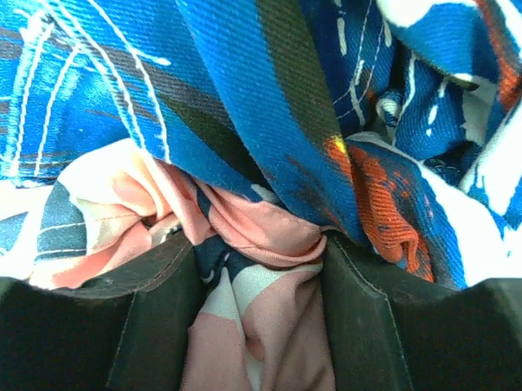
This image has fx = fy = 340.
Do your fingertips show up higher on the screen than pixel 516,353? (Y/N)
Y
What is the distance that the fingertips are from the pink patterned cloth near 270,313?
0.051m
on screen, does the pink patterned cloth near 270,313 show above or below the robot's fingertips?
below
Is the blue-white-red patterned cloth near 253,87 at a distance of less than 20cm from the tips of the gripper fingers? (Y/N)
Y
